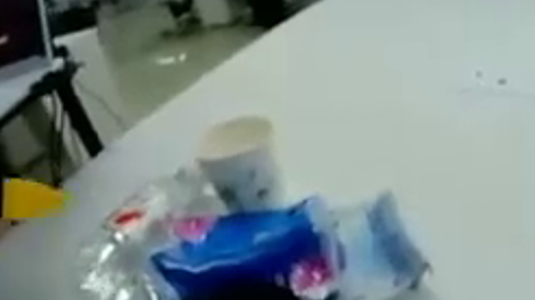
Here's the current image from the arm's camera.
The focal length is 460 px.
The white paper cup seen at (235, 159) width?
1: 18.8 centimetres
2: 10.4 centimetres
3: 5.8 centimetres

3

